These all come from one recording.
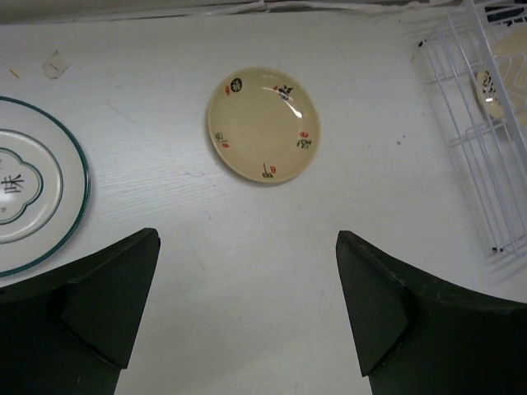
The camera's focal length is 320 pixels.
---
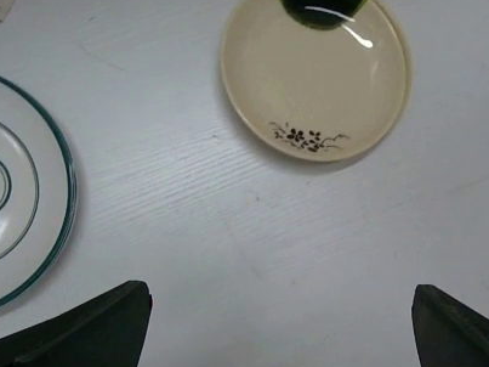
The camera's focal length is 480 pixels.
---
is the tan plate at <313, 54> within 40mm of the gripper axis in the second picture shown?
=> No
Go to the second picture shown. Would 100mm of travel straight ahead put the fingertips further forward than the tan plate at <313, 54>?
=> No
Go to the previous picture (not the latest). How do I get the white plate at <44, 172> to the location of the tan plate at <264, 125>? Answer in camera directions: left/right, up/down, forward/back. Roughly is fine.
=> Right 234mm, then up 68mm, then forward 84mm
